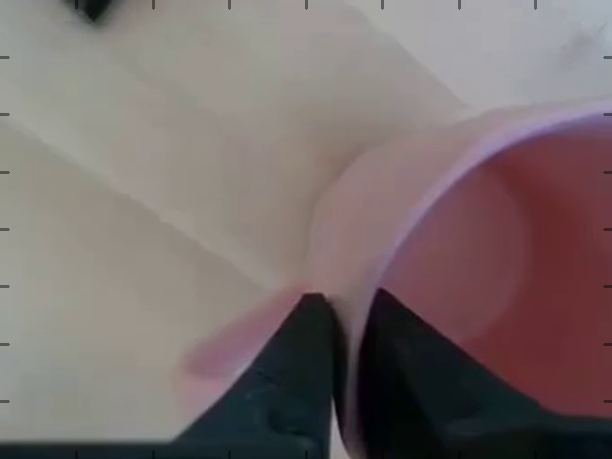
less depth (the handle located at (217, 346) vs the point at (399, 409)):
point at (399, 409)
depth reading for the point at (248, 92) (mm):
198
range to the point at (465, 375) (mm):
74
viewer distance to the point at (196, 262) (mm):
205
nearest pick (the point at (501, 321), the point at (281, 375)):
point at (281, 375)
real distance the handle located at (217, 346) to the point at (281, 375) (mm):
142
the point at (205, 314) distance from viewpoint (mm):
208
